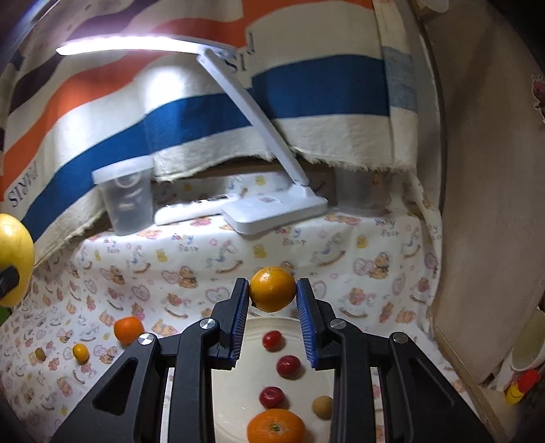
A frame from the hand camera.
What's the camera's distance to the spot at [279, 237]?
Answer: roughly 248 millimeters
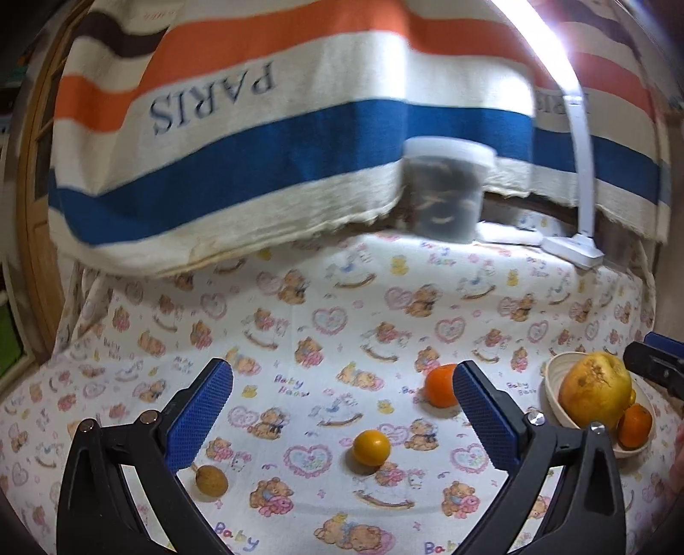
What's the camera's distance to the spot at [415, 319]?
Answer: roughly 268 millimeters
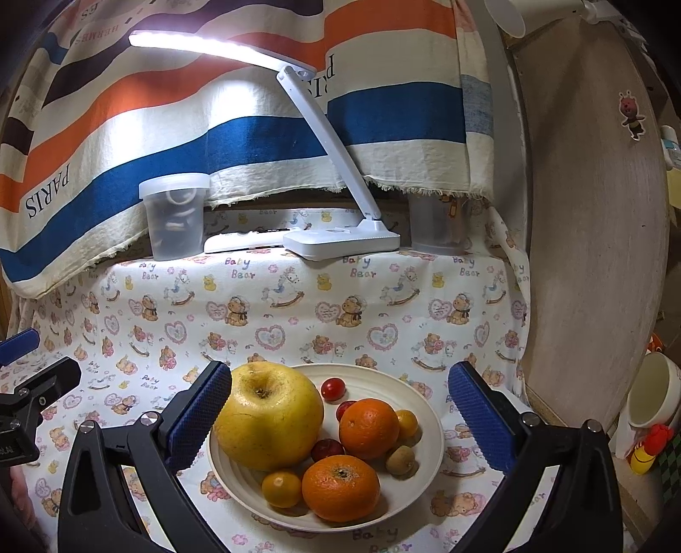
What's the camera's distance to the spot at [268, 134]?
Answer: roughly 293 millimeters
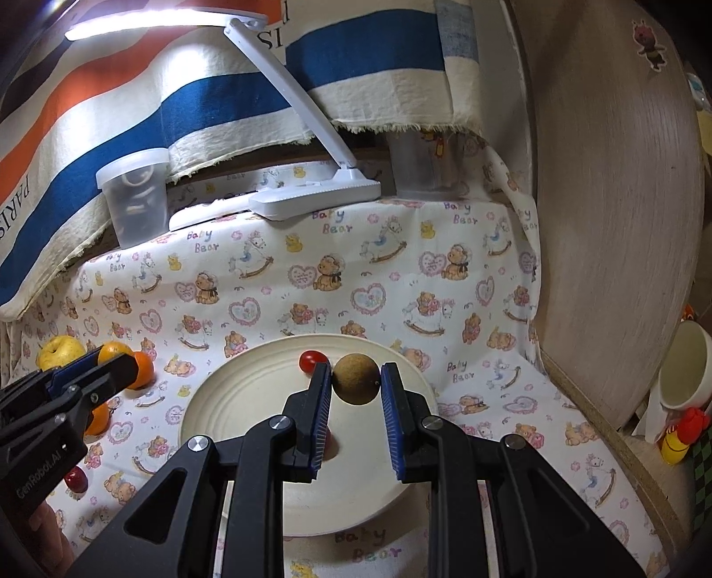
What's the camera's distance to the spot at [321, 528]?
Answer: roughly 105 millimeters
